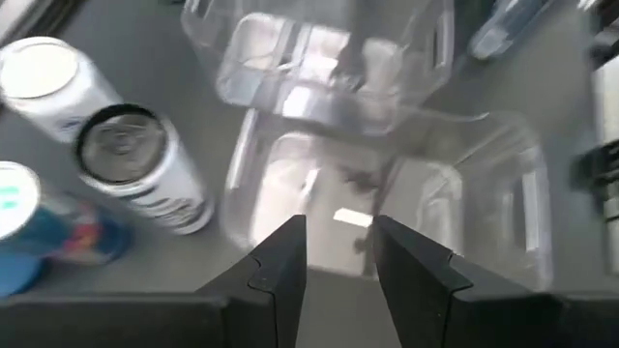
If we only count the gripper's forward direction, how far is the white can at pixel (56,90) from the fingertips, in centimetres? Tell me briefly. Approx. 14.1 centimetres.
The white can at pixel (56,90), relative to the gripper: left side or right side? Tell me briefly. I'm going with left.
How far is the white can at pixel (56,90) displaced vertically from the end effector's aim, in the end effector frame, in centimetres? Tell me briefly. You need 3.8 centimetres up.
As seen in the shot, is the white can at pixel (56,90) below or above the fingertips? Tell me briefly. In the shot, the white can at pixel (56,90) is above the fingertips.
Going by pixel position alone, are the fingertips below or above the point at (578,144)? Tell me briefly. In the frame, the fingertips are below the point at (578,144).
